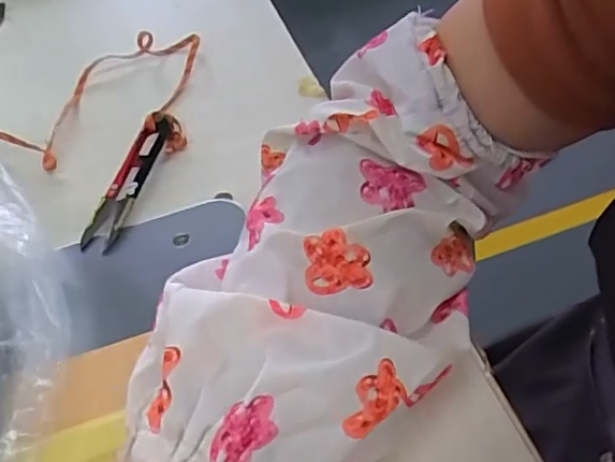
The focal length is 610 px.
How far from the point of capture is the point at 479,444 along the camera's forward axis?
0.26m

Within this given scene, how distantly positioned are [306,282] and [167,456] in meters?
0.08

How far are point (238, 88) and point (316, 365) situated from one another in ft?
0.90

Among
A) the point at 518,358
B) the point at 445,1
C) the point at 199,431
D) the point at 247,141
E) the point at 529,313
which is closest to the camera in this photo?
the point at 199,431

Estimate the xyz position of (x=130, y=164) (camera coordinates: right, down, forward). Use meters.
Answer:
(-0.110, -0.041, 0.383)

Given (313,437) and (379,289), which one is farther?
(379,289)

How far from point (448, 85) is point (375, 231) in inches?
2.77

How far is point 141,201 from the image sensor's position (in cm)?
36.9

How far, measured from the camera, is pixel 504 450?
0.844 ft

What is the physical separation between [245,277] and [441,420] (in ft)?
0.34

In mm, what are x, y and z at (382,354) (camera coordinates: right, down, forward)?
(28, 45, 228)

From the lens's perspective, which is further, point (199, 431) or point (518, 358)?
point (518, 358)

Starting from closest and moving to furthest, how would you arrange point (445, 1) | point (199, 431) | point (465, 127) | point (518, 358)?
point (199, 431)
point (465, 127)
point (518, 358)
point (445, 1)

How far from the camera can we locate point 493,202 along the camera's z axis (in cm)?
29.9

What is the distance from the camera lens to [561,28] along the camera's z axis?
0.22m

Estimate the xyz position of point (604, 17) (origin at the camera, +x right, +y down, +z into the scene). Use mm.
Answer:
(106, -76, 211)

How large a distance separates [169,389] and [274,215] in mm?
89

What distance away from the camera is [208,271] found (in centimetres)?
30.5

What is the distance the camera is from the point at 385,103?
27.6 centimetres

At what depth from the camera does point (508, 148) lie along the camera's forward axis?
0.887 ft

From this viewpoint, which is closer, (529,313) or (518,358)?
(518,358)

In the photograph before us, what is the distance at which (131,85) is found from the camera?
0.47 meters

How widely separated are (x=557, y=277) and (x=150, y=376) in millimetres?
370
